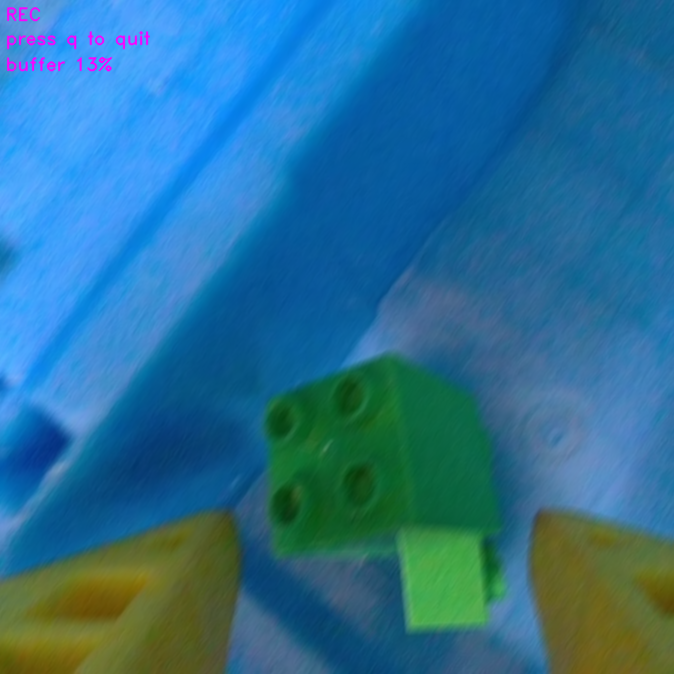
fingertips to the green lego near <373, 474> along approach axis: 0.9 centimeters.
